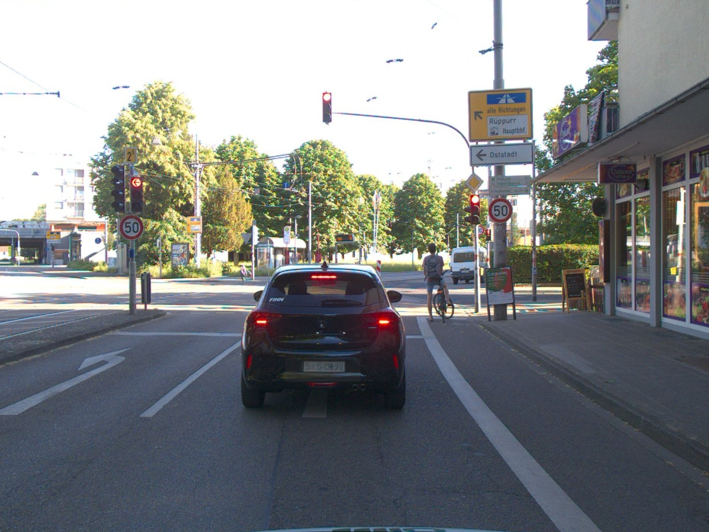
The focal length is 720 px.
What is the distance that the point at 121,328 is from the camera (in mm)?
14751

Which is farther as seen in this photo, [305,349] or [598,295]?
[598,295]

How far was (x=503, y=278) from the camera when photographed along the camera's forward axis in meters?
38.0

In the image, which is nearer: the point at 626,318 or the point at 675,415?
the point at 675,415

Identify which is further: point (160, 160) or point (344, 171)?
point (344, 171)

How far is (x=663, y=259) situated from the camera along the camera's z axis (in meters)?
13.7

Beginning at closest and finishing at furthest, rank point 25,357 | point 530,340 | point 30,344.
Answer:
1. point 25,357
2. point 30,344
3. point 530,340

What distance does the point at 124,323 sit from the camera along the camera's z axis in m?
15.1

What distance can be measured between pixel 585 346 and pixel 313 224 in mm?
65192

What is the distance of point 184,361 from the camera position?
10.6m

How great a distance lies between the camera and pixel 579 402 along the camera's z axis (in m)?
7.75

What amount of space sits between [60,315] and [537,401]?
1432cm

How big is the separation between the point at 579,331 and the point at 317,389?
7.96 m

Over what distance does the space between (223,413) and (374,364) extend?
5.15ft

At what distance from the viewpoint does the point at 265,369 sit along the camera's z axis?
22.8ft

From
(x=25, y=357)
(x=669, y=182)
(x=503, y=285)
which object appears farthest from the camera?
(x=503, y=285)

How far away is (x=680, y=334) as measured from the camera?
483 inches

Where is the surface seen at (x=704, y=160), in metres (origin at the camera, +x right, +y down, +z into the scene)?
(5.79, -1.66, 11.83)

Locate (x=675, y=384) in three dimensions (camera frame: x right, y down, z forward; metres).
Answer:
(3.51, 1.23, 7.86)

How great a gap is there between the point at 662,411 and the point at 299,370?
341cm

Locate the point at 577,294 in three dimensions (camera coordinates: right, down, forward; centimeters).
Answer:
(595, 73, 1916)

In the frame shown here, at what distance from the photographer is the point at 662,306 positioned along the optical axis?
13.7 meters

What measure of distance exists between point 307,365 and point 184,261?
5067cm
